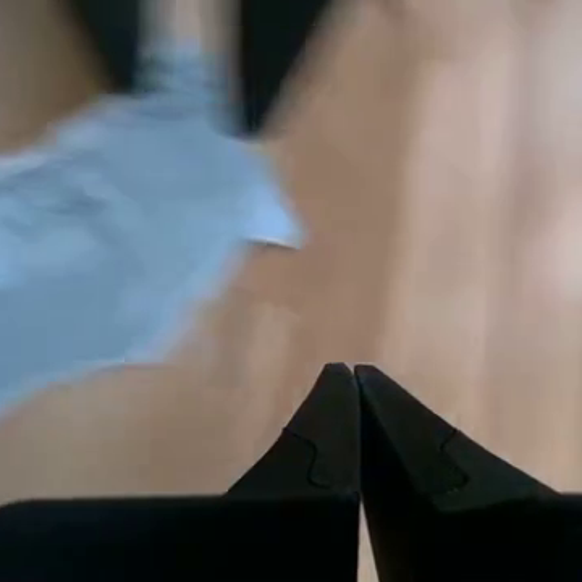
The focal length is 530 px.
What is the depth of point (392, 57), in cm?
19.5
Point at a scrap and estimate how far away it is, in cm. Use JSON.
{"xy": [31, 265], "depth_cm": 11.9}
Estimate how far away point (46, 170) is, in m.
0.124
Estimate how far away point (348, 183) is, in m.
0.174
